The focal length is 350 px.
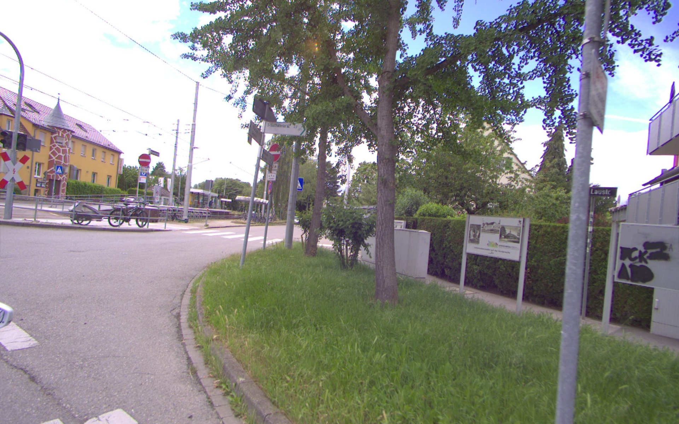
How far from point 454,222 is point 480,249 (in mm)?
4113

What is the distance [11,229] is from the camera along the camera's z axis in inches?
442

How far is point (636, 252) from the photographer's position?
495cm

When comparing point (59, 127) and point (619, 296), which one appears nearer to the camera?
point (619, 296)

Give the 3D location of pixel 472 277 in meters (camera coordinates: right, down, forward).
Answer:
(3.87, 1.61, 10.30)

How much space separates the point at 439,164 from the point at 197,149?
1625 cm

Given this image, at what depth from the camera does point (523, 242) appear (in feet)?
20.5

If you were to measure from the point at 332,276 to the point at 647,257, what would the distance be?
16.0ft

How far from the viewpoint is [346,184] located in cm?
1328

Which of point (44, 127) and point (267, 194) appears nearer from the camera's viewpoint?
point (44, 127)

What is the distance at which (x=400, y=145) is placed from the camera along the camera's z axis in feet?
21.8

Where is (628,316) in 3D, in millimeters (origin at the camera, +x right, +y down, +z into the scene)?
(5895, 1883, 7156)

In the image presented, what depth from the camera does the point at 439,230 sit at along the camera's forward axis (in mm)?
11481

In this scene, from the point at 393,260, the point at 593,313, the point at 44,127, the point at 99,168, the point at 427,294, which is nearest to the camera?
the point at 393,260

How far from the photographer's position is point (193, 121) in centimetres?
2449

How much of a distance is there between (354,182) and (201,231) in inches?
1842

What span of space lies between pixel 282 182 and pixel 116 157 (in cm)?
2782

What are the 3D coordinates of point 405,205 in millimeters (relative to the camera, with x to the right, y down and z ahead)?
(2888, -707, 15621)

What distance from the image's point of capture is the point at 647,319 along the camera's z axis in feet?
22.7

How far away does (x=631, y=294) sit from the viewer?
23.2ft

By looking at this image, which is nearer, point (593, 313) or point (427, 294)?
point (427, 294)

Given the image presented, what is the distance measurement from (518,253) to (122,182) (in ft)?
223

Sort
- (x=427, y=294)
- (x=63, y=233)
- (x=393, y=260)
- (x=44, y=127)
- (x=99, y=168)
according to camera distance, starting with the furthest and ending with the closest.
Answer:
(x=99, y=168) > (x=44, y=127) > (x=63, y=233) > (x=427, y=294) > (x=393, y=260)
